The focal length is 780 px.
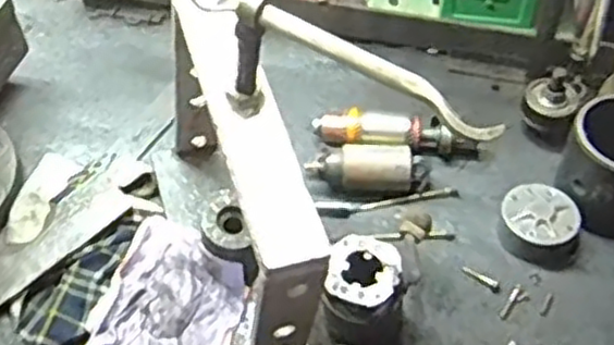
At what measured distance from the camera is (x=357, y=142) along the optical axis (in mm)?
924

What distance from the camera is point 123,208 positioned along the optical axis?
33.85 inches

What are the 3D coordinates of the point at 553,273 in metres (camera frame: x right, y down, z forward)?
(0.256, 0.104, 0.858)

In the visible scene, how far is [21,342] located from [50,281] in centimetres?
7.1

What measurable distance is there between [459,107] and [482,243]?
0.208 meters

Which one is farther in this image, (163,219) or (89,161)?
(89,161)

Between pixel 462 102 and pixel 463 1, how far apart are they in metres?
0.206

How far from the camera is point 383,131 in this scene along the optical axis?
0.925m

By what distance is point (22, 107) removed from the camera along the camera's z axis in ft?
3.351

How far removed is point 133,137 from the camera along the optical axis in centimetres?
98.0

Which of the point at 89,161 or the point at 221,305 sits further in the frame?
the point at 89,161

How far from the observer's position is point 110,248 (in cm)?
84.0

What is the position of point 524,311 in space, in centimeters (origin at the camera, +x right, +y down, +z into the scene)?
(21.8, 13.9, 83.1)

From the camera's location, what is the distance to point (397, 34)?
108.0 centimetres

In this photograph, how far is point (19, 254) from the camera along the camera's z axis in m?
0.842

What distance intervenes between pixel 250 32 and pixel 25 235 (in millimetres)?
447

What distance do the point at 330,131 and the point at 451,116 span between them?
1.350ft

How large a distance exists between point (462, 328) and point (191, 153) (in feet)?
1.157

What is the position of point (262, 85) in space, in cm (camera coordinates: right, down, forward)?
(-3.6, -7.0, 62.2)

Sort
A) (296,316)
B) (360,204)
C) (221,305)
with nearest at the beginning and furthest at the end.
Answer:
1. (296,316)
2. (221,305)
3. (360,204)

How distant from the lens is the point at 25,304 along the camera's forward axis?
824 mm

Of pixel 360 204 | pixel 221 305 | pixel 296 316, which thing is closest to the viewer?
pixel 296 316

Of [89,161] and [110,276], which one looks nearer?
[110,276]
